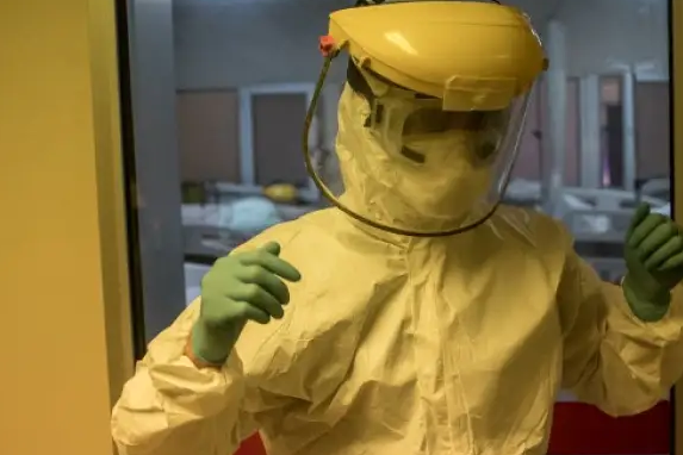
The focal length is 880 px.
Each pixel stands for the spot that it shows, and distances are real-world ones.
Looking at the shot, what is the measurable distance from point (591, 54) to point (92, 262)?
0.98 m

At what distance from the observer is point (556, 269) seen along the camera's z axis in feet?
4.00

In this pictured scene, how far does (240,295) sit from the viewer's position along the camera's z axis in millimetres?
1023

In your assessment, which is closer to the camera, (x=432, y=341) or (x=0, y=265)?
(x=432, y=341)

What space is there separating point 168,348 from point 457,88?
465 millimetres

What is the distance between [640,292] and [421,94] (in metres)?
0.43

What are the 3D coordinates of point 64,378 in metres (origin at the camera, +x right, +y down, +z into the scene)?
(-0.49, 0.27, 1.67)

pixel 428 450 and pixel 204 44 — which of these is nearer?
pixel 428 450

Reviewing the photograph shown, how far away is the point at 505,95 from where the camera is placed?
1.05 metres

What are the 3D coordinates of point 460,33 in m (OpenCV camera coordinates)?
(0.14, -0.23, 1.02)

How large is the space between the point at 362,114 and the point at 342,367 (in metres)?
0.33

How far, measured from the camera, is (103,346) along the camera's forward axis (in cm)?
165

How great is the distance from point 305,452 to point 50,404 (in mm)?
658

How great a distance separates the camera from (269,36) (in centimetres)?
171

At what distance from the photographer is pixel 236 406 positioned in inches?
43.6

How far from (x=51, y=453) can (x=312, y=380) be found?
75 cm

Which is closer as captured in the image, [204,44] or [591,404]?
[591,404]

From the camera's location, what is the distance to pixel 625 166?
5.24 ft

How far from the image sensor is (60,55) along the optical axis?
5.30 ft

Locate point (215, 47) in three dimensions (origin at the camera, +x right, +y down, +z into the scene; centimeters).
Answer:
(-24, -35, 174)

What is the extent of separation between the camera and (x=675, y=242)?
1.15 m

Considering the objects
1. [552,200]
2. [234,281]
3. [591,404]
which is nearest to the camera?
[234,281]

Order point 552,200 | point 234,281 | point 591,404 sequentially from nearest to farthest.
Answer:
point 234,281, point 591,404, point 552,200
